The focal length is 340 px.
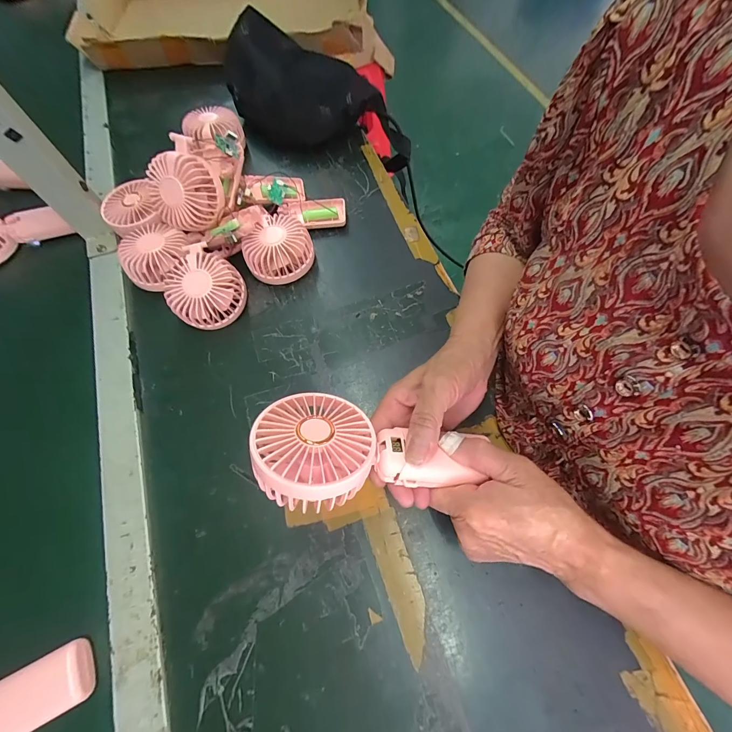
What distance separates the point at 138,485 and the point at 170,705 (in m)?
0.18

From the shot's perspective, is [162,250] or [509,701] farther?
[162,250]

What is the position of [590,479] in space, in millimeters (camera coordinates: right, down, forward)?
(164, 83, 250)

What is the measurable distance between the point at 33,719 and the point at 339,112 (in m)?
0.75

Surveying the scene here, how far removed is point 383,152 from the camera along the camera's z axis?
1537 millimetres

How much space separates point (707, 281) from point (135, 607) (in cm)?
46.6

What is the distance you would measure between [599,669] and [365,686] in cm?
19.1

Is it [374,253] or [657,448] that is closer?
[657,448]

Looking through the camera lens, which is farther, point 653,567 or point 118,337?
point 118,337

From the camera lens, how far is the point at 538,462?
0.32 metres

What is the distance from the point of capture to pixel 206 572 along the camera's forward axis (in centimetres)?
31.8

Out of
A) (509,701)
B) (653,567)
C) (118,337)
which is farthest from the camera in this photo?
(118,337)

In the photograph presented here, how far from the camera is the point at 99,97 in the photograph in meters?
0.62

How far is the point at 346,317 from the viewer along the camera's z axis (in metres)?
0.42

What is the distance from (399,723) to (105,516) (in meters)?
0.32

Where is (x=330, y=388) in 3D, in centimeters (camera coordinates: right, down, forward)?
(-4.0, 2.5, 38.6)

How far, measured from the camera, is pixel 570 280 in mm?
229

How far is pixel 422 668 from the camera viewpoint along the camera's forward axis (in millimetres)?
282

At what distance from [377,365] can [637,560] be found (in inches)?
10.61

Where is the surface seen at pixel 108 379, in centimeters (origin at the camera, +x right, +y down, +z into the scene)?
(-29.4, 1.5, 38.9)

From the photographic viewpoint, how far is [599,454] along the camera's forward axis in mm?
237

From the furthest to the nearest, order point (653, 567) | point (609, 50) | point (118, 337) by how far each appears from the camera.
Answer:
point (118, 337) → point (653, 567) → point (609, 50)

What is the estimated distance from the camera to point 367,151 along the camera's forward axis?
1.772ft
